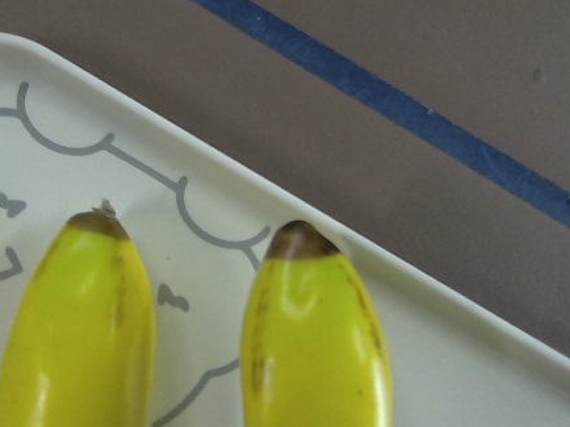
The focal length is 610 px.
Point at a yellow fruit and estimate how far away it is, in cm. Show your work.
Pixel: (76, 372)
Edge pixels: (10, 331), (153, 354)
Size in pixels = √((153 - 10)² + (354 - 331)²) = 145 px
Physical size ≈ 3.5 cm
Depth = focal length · physical size / size in pixels = 610 · 3.5 / 145 = 14.7 cm
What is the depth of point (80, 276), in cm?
14.8
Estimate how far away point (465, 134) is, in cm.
19.2
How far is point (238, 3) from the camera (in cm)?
19.0
